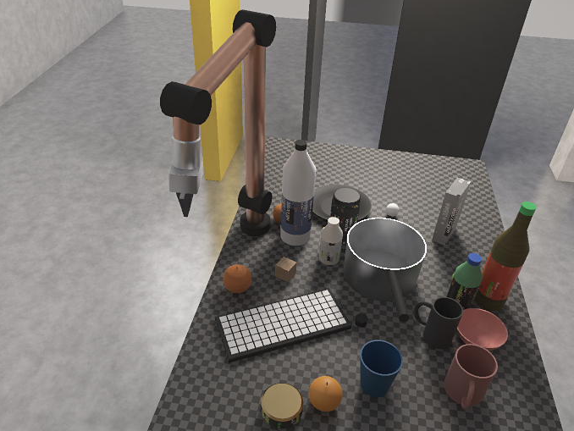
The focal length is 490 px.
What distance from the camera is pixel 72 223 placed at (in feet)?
7.904

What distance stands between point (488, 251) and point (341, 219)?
0.438 m

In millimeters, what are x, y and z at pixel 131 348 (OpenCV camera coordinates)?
(-593, 508, 1840)

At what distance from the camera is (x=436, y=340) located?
111.3cm

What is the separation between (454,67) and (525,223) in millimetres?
1696

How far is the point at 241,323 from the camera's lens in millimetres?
1142

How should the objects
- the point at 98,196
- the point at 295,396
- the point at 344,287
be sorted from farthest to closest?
the point at 98,196 → the point at 344,287 → the point at 295,396

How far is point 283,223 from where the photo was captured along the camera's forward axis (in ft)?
4.496

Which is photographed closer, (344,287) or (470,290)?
(470,290)

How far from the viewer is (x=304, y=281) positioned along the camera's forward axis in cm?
128.1

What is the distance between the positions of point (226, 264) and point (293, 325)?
0.282 m

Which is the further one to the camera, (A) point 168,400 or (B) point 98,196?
(B) point 98,196

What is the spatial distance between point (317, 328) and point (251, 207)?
0.401 meters

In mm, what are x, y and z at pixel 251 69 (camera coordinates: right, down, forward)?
(-84, -340, 1128)

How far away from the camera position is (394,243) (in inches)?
53.27

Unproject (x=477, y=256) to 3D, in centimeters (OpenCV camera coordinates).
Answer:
(44.0, 9.6, 112.9)

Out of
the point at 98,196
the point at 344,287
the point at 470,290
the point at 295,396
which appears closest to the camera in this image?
the point at 295,396

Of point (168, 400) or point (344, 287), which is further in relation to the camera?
point (344, 287)

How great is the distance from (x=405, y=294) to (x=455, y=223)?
12.36 inches

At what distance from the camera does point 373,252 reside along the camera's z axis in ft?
4.509

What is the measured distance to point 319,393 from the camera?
3.153 ft

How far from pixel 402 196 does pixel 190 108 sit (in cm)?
90.4

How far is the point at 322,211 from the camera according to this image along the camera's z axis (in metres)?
1.518
